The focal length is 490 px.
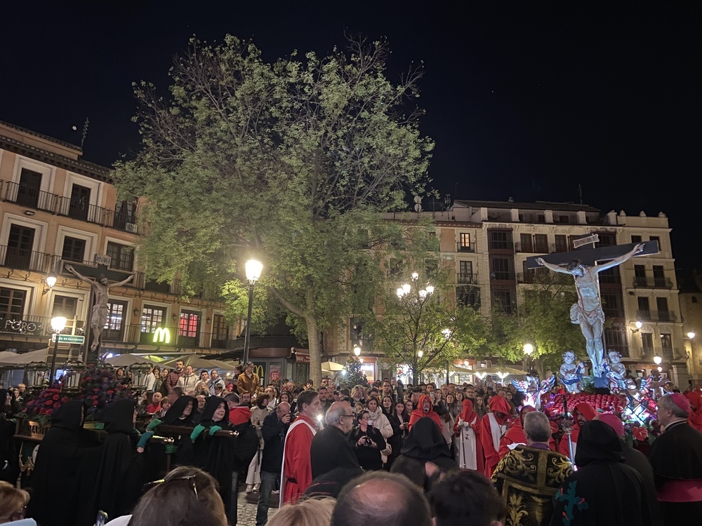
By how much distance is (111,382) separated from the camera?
8.05 metres

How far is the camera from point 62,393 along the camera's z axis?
777cm

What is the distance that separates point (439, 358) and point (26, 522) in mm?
25702

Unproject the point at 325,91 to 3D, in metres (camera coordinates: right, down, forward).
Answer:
(-0.96, -6.40, 18.23)

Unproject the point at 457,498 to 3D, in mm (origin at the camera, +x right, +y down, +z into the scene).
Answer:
(582, 1289, 2676)

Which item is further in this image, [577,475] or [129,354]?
[129,354]

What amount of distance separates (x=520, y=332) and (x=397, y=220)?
2582cm

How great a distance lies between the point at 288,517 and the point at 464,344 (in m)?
28.5

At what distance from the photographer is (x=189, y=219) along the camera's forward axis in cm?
1772

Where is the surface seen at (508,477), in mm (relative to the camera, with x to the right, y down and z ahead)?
(1382, 1886, 4285)

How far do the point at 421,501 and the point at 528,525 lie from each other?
9.88ft

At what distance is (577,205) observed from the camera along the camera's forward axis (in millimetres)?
56188

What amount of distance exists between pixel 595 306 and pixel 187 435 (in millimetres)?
13482

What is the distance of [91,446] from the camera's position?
6078mm

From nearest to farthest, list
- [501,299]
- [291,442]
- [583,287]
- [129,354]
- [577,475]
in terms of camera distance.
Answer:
[577,475] → [291,442] → [583,287] → [129,354] → [501,299]

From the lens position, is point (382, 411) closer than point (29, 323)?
Yes

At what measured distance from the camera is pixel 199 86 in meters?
18.6

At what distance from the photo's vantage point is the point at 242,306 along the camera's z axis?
62.8ft

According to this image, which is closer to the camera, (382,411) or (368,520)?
(368,520)

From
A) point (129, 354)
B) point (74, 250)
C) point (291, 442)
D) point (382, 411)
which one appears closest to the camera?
point (291, 442)

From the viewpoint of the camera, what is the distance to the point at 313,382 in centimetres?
1761

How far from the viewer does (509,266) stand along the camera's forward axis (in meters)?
50.1

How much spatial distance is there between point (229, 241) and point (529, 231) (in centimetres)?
4008
